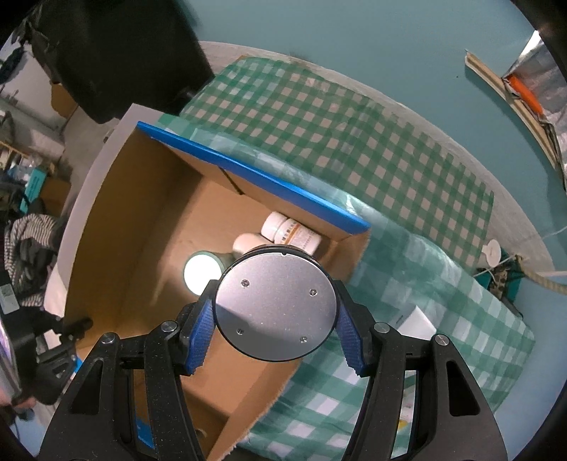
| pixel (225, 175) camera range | 190 millimeters |
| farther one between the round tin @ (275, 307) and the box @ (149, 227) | the box |
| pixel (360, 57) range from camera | 459 millimeters |
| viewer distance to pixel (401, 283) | 215 millimeters |
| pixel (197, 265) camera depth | 180 millimeters |
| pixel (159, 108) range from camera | 801 millimeters |
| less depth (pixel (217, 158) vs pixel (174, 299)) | pixel (217, 158) |
